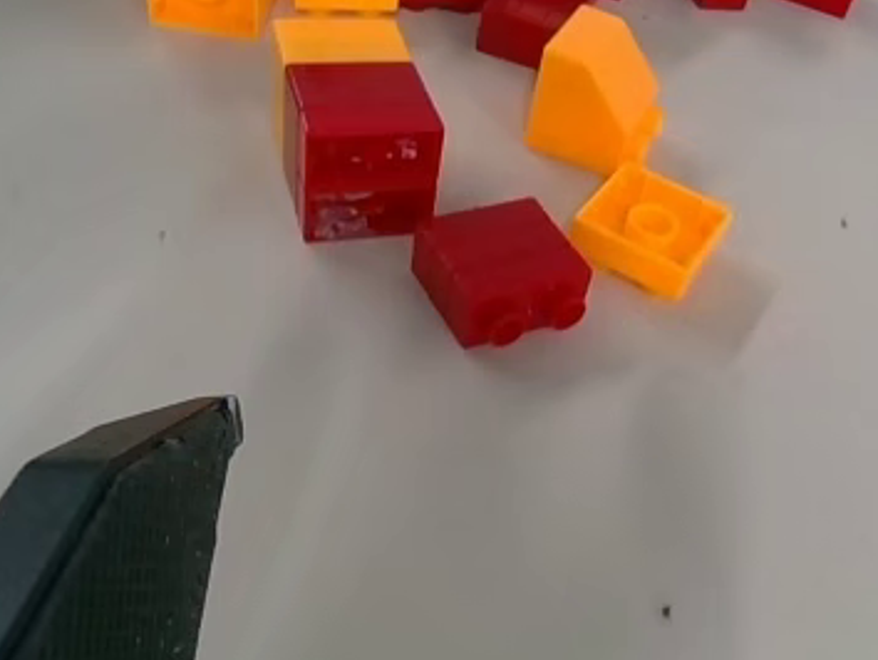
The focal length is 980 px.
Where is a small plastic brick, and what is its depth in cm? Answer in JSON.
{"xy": [497, 269], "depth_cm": 21.3}
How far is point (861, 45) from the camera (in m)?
0.35
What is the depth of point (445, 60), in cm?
29.5
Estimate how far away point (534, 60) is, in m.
0.30
